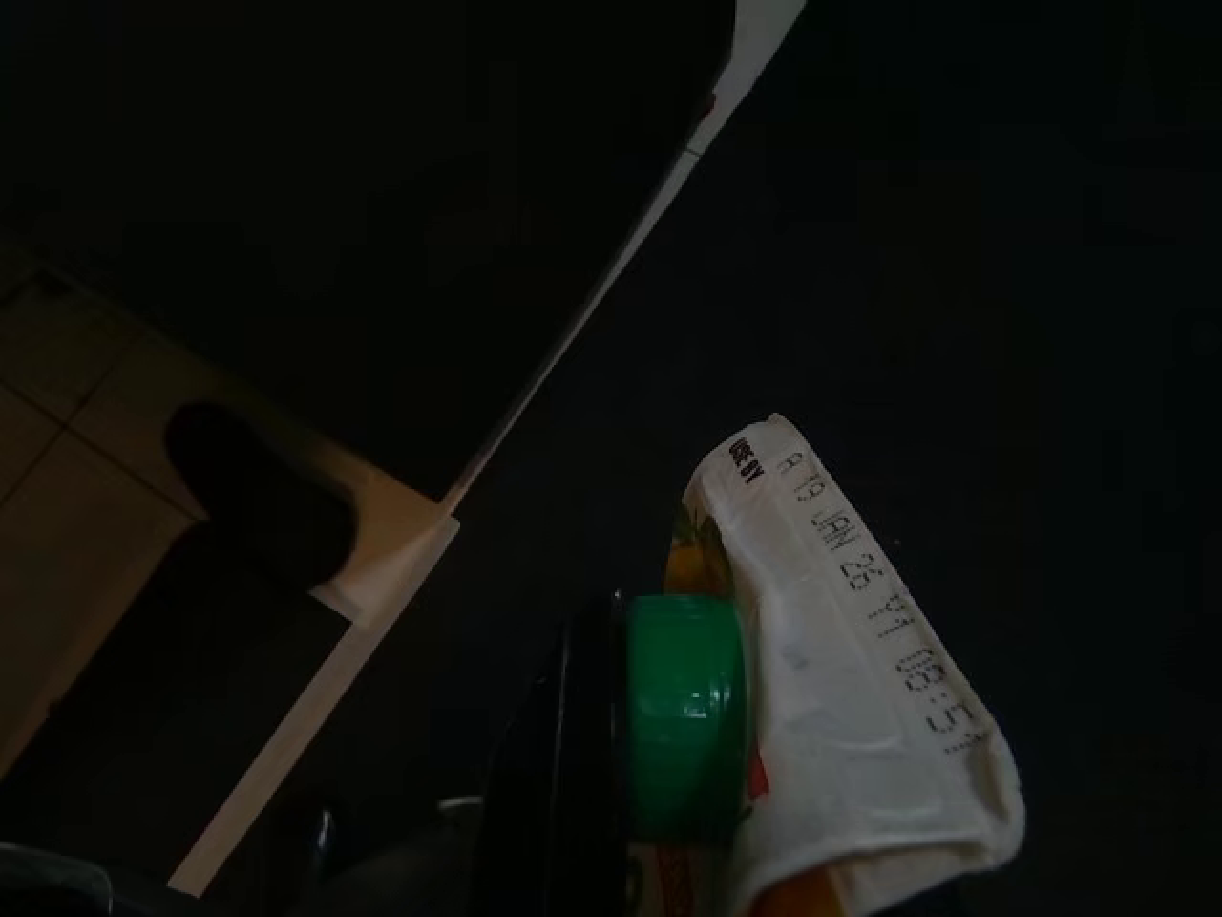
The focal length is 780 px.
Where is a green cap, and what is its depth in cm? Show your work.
Location: (684, 639)
Endpoints: (687, 597), (687, 843)
Size in the image = 843 - 597 = 246 px
Actual size ~ 2.7 cm
Depth = focal length * actual size / size in the image = 780 * 2.7 / 246 = 8.6 cm
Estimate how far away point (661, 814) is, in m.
0.082
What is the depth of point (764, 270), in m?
0.733
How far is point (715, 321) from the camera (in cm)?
72.5
